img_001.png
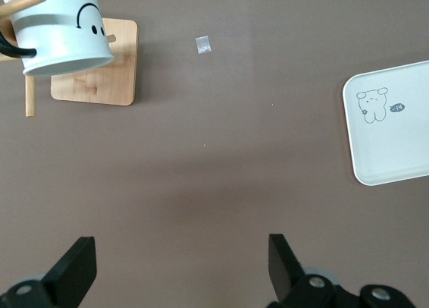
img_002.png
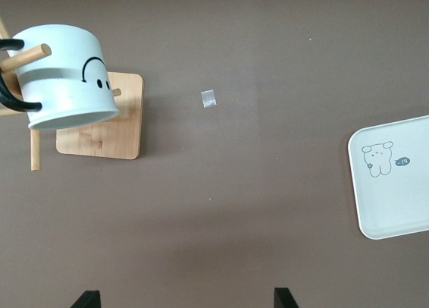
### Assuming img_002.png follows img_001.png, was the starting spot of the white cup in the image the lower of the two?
no

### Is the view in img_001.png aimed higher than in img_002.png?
no

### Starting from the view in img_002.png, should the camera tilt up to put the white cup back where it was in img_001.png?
no

